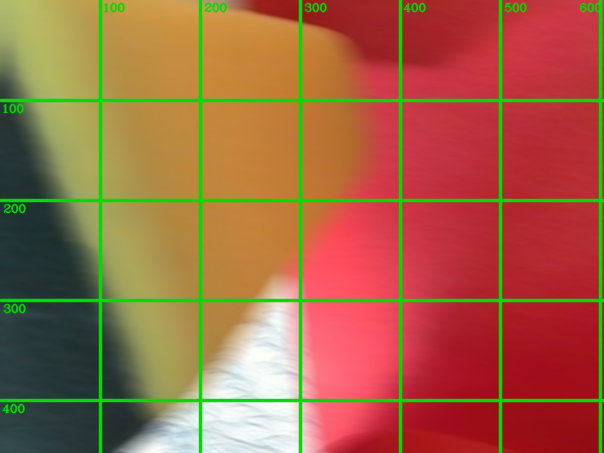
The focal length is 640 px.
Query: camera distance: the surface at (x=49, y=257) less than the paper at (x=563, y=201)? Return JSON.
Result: {"result": true}
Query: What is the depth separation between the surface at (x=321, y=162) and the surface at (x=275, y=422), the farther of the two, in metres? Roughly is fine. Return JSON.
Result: {"result_m": 0.07}
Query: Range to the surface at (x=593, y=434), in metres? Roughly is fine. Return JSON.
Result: {"result_m": 0.08}
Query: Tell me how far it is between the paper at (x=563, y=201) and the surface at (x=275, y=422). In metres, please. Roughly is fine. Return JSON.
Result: {"result_m": 0.08}
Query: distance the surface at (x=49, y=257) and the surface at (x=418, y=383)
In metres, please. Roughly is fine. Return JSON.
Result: {"result_m": 0.07}
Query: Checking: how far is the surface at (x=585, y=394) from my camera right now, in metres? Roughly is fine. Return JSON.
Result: {"result_m": 0.08}
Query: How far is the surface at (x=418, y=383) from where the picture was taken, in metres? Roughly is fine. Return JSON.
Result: {"result_m": 0.10}
